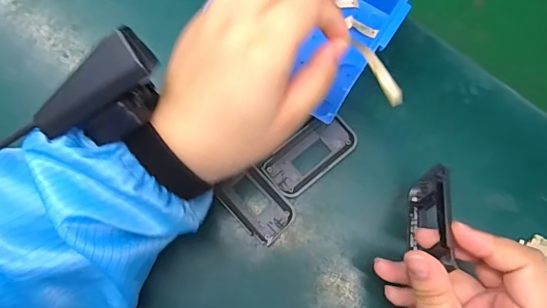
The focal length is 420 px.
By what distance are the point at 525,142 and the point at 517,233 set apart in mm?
73

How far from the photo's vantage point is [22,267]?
0.845 feet

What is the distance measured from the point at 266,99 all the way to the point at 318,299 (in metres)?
0.172

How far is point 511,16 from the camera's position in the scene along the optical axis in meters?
0.404

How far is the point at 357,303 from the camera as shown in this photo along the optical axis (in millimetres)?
320

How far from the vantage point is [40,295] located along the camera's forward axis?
27.6 cm

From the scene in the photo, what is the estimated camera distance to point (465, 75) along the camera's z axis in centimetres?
35.9

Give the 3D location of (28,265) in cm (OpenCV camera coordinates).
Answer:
(-14.9, 6.8, 25.9)

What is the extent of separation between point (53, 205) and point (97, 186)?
2.4 centimetres

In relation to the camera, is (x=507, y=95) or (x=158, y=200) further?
(x=507, y=95)

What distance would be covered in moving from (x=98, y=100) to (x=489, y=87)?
305 millimetres

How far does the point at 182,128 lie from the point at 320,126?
0.457 ft

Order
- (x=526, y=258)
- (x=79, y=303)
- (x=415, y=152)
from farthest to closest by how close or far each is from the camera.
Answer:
(x=415, y=152), (x=79, y=303), (x=526, y=258)

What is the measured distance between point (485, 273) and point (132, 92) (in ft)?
0.760

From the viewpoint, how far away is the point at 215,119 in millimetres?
225

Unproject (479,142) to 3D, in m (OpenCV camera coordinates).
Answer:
(0.169, -0.010, 0.349)

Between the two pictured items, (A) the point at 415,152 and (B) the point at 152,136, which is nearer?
(B) the point at 152,136

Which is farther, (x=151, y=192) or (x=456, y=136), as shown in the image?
(x=456, y=136)

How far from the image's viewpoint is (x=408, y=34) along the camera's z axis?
37.1 cm

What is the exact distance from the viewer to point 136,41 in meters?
0.232

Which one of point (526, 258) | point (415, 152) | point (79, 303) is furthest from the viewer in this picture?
point (415, 152)

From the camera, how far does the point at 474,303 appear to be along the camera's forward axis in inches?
10.22

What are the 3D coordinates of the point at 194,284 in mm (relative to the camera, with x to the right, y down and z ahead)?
(-60, 99, 321)
